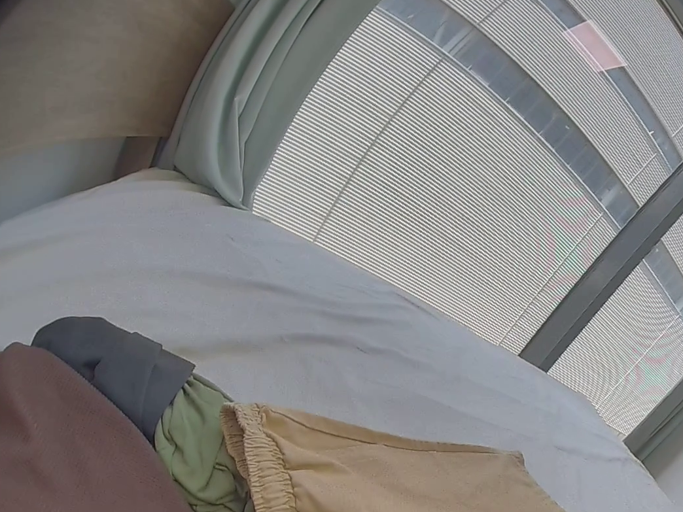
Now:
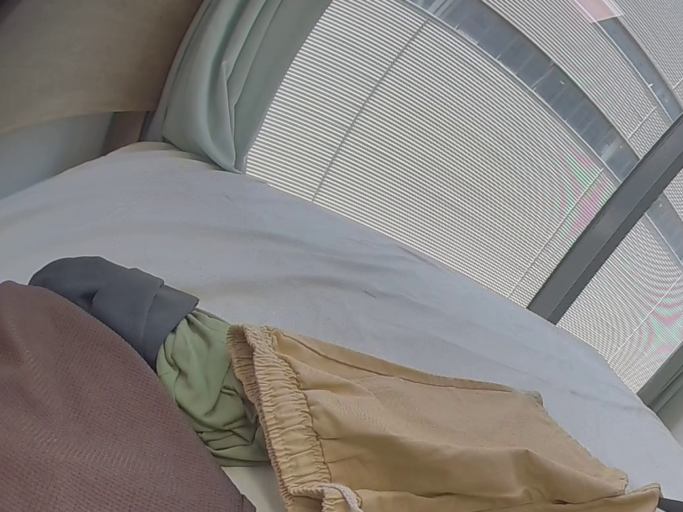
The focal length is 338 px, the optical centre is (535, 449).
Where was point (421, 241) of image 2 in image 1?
[419, 287]
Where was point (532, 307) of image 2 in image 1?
[526, 352]
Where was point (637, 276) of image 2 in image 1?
[628, 327]
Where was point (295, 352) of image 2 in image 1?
[282, 428]
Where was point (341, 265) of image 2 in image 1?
[336, 318]
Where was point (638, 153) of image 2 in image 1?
[637, 200]
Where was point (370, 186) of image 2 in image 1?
[372, 230]
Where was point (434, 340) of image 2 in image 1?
[420, 399]
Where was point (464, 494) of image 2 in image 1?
out of view
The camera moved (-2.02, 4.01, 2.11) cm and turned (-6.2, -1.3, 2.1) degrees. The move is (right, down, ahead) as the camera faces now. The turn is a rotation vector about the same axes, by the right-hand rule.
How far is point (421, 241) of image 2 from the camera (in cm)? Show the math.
Match in image 1: (419, 287)
Lens distortion: too large to triangulate
Depth by eye ~ 108.0 cm
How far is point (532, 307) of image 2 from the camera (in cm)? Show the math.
Match in image 1: (526, 352)
Lens distortion: too large to triangulate
Depth by eye ~ 150.3 cm
